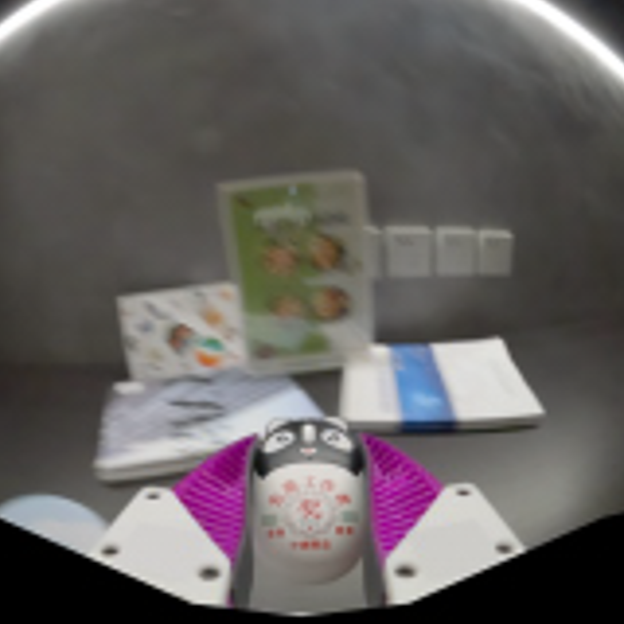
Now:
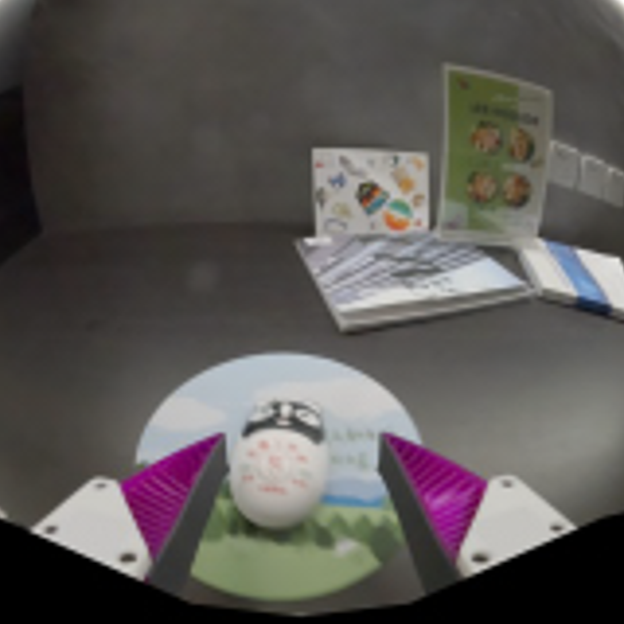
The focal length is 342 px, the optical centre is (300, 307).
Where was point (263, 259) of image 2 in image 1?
[83, 405]
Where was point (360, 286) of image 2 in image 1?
[132, 438]
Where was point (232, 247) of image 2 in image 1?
[68, 392]
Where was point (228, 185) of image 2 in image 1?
[71, 330]
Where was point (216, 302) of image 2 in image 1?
[36, 446]
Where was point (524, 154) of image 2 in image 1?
[332, 260]
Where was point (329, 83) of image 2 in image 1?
[133, 227]
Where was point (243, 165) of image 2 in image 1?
[79, 313]
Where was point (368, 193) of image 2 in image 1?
[175, 334]
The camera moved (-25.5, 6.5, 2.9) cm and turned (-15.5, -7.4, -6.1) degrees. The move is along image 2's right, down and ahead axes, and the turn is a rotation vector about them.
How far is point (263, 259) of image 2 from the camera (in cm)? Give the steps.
Same point in image 1: (83, 405)
Lens distortion: too large to triangulate
Estimated depth ≈ 51.6 cm
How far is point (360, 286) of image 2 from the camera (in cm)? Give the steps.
Same point in image 1: (132, 438)
Lens distortion: too large to triangulate
Estimated depth ≈ 41.9 cm
